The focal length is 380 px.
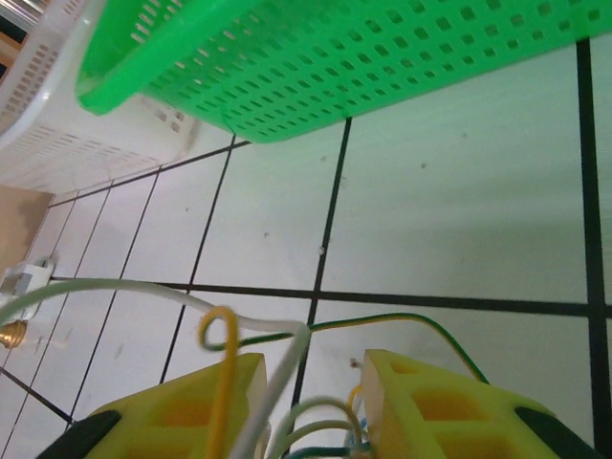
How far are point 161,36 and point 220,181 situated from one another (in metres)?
0.141

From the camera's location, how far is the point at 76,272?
0.364 m

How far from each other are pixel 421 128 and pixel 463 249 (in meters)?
0.061

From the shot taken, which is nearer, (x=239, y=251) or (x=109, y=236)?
(x=239, y=251)

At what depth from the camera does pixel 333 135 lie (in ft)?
0.656

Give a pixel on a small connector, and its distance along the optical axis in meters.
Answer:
(19,281), 0.385 meters

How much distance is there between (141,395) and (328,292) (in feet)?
0.332

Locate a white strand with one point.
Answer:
(144,288)

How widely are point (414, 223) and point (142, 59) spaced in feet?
0.376

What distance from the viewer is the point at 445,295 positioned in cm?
13.1

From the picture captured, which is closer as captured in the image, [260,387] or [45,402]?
[260,387]

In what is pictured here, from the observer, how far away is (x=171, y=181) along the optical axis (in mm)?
304

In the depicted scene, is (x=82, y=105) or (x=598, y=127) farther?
(x=82, y=105)

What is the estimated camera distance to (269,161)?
22.9cm

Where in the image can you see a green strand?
(402, 316)

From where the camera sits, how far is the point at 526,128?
0.442ft

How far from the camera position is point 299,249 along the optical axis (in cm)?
18.4

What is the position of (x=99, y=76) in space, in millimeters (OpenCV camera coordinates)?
(-104, -80, 189)

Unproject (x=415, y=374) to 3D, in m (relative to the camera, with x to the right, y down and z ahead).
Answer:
(0.022, 0.029, 0.076)

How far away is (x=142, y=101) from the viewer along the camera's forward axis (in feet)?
0.827
